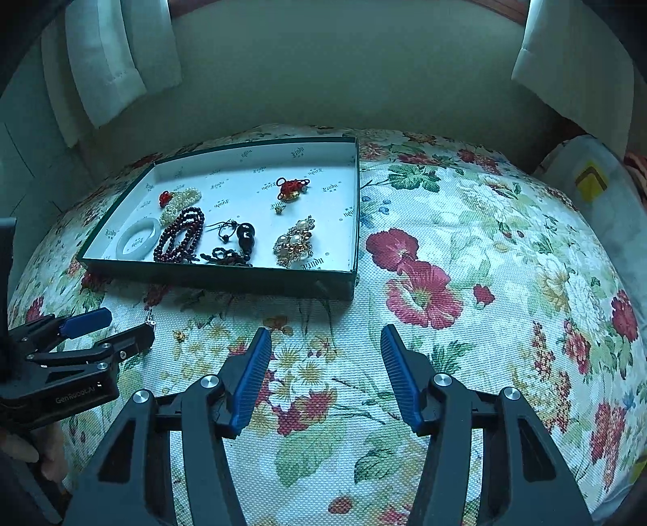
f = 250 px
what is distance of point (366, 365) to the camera 15.0 cm.
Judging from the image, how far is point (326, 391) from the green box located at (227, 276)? 10.4 cm.
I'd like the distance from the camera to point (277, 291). 17.8 cm.
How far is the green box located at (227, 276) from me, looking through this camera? 16.9 cm.
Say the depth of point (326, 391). 14.1 cm.
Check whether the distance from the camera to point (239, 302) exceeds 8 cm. Yes.
